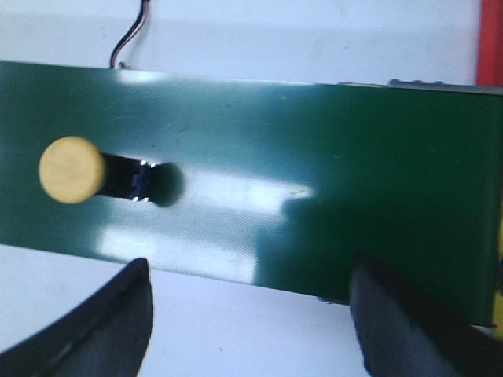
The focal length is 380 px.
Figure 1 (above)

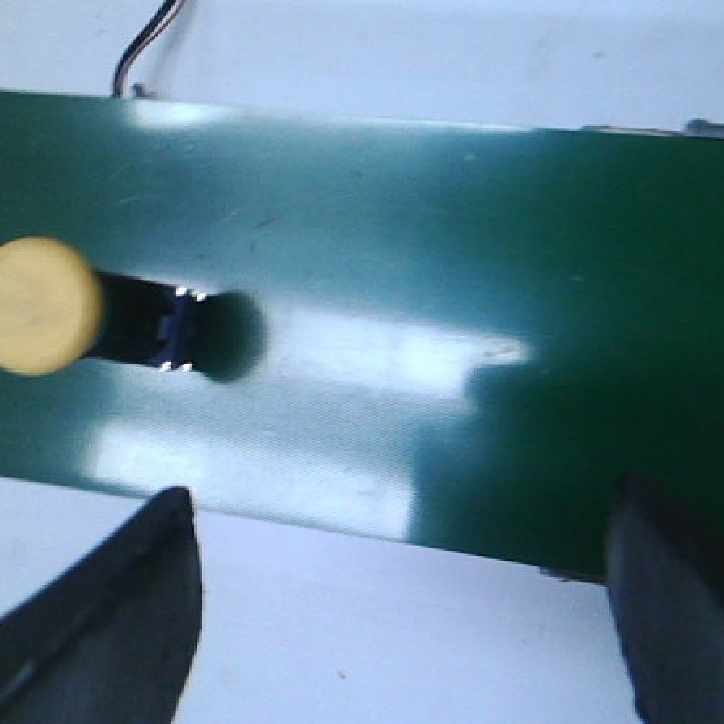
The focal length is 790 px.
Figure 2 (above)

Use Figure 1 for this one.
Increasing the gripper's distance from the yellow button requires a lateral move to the right.
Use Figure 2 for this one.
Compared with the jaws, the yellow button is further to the left in the image.
